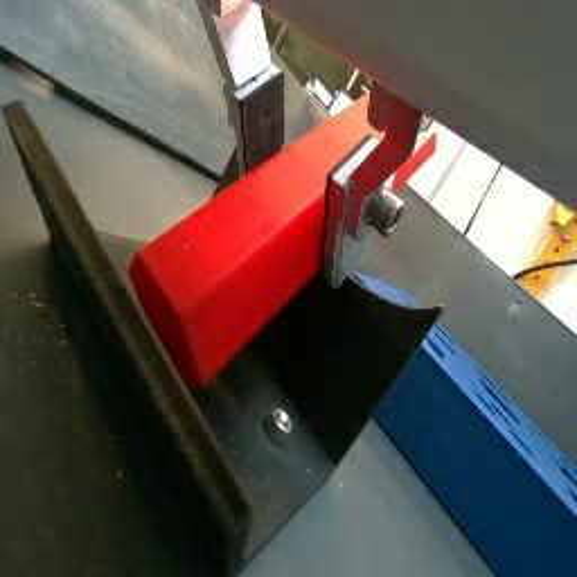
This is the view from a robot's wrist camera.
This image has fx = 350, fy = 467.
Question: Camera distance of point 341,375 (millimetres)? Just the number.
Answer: 154

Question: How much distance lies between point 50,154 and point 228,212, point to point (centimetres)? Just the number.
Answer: 5.2

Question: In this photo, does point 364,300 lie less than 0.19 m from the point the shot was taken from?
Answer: yep

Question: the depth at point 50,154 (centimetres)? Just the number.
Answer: 10.0

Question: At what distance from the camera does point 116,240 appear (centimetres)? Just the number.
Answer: 15.9

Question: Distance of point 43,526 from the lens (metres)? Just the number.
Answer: 0.075

